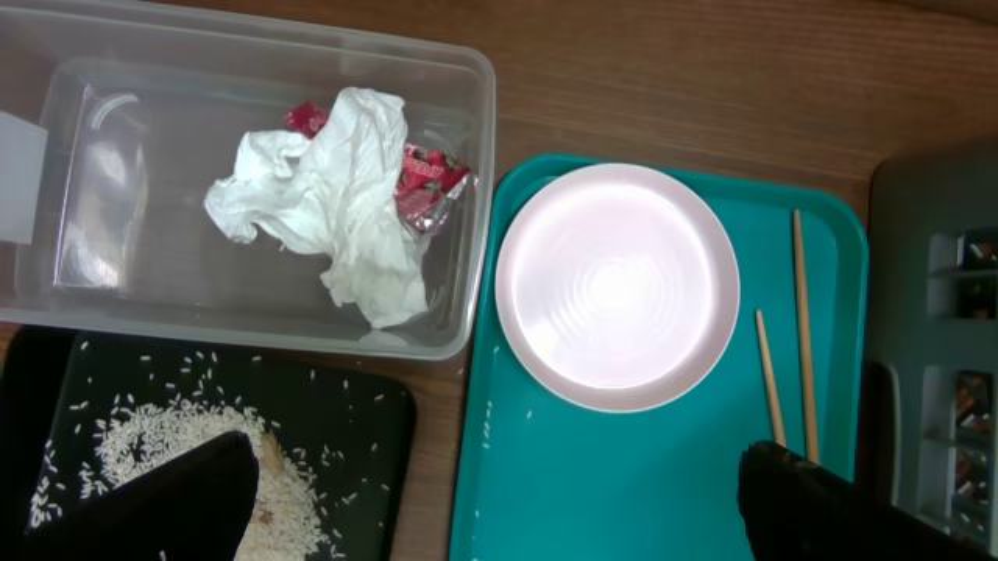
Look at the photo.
[request] For the teal tray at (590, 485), what's the left/right correction for the gripper?
[1] left 7 cm
[2] right 7 cm
[reply] [2]
[request] how far do I still have to push forward to be even with the chopstick at (760, 324)
[1] 86 cm
[2] 49 cm
[3] 28 cm
[4] 16 cm
[reply] [3]
[request] With respect to the gripper, is the chopstick at (760, 324) located on the left or on the right?
[1] left
[2] right
[reply] [2]
[request] Suppose you drive the end effector forward by 9 cm. Would you still come up short of the teal tray?
[1] Yes
[2] No
[reply] [1]
[request] Under 10 cm from my fingertips to the white napkin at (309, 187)?
[1] Yes
[2] No
[reply] [2]
[request] vertical offset of the teal tray from the tool axis in the gripper's frame?
[1] up 24 cm
[2] down 24 cm
[reply] [2]
